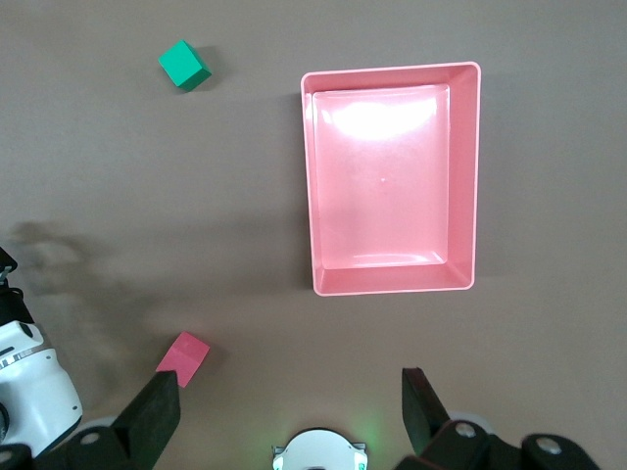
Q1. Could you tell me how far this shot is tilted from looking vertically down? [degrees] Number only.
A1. 13

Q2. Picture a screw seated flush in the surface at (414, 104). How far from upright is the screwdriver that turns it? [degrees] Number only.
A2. 1

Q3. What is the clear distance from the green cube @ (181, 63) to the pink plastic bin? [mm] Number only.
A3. 147

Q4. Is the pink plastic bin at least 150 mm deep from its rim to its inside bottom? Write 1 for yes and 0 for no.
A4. 0

